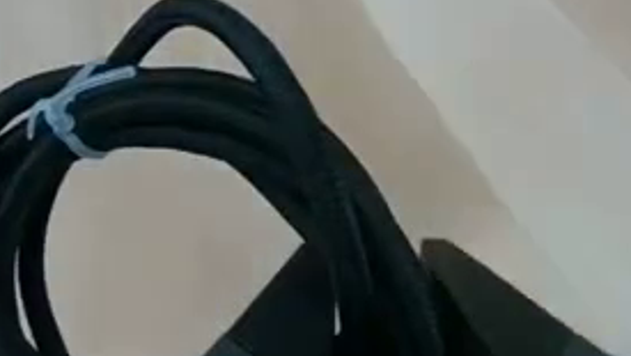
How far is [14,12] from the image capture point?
0.35 meters

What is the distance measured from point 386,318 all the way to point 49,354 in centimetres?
5.6

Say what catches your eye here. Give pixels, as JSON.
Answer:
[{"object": "black coiled cable", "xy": [157, 244]}]

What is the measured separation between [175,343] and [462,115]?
11.0 centimetres

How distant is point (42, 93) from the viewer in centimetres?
11.0

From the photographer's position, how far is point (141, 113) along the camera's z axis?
103mm

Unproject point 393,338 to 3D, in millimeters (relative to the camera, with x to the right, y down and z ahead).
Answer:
(9, 19, 89)

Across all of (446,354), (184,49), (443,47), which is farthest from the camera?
(184,49)

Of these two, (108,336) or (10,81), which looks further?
(10,81)

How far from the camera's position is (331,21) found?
0.25 metres

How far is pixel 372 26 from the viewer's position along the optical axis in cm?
24.2

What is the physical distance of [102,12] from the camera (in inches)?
12.55

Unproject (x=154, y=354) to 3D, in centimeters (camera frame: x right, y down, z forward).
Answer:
(-5.0, 5.4, 22.9)

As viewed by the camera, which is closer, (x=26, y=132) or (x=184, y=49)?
(x=26, y=132)

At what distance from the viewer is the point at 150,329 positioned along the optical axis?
23.4cm

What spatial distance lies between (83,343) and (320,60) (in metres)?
0.12

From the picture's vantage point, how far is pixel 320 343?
7.5cm

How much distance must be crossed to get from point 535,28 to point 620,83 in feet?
0.10
